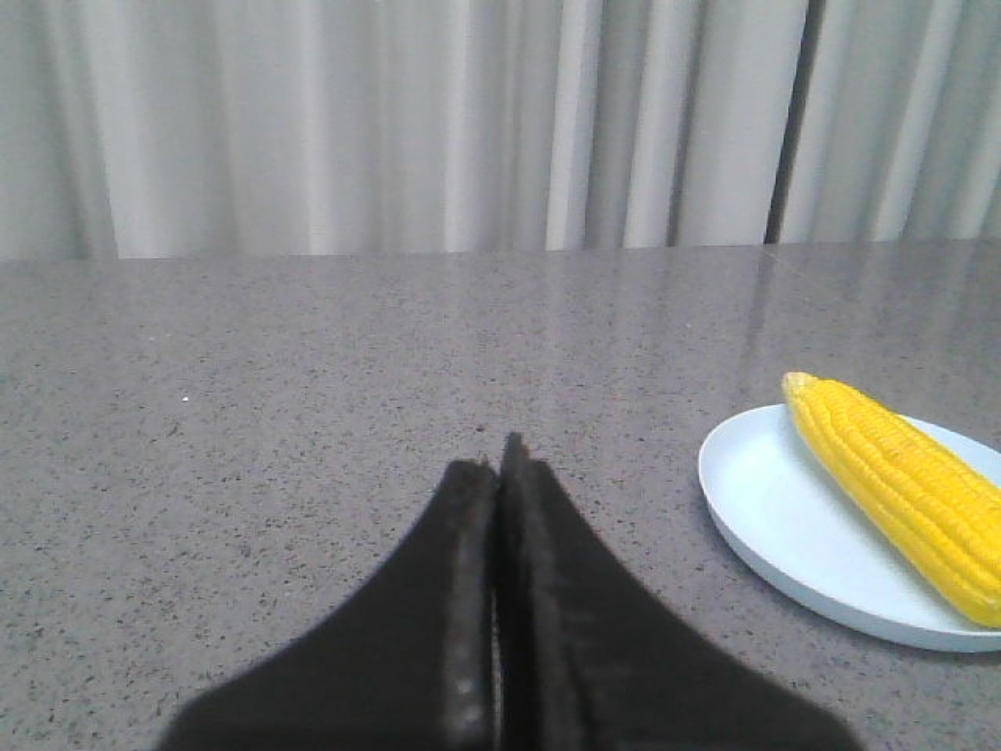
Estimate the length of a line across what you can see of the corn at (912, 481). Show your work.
Real size ≈ 5.2 cm
Endpoints: (872, 522), (946, 448)
Size in pixels = √((946 - 872)² + (522 - 448)²) = 105 px
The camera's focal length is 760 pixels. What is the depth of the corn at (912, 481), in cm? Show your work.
Distance = focal length · real size / size in pixels = 760 · 5.2 / 105 = 37.6 cm
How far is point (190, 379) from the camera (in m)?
0.513
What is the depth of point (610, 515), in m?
0.395
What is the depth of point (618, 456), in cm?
44.5
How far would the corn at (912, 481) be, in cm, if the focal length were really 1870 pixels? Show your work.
Distance = focal length · real size / size in pixels = 1870 · 5.2 / 105 = 92.6 cm
